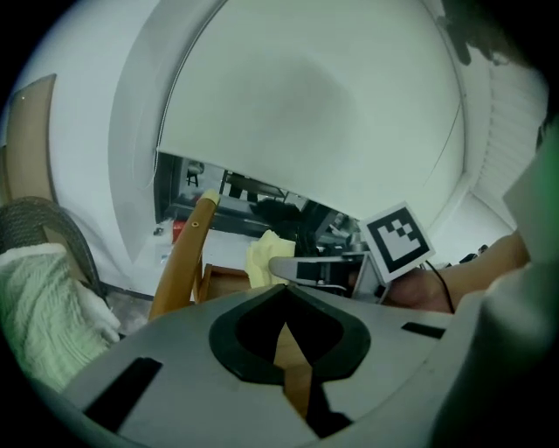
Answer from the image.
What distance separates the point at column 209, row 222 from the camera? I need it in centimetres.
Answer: 15.1 centimetres from the camera.
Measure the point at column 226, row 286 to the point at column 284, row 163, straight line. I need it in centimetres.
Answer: Around 43.9 centimetres.
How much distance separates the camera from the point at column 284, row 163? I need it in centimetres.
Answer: Looks like 47.3 centimetres.
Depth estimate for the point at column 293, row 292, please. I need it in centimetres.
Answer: Around 8.6 centimetres.
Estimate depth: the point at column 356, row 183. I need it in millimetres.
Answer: Estimated at 618 millimetres.
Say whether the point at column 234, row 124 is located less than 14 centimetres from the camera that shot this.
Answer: No.
